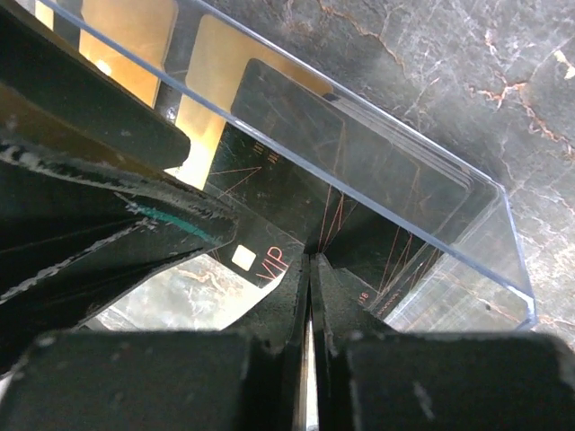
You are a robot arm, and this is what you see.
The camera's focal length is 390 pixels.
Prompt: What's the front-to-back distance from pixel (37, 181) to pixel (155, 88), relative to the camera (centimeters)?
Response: 8.3 cm

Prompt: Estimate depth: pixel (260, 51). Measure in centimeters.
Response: 13.9 cm

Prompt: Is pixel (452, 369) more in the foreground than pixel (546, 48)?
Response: yes

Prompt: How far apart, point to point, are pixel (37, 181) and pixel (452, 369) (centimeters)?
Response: 8.0 cm

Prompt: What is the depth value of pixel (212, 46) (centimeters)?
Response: 14.3 cm

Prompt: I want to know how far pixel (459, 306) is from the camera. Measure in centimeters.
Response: 15.8 cm

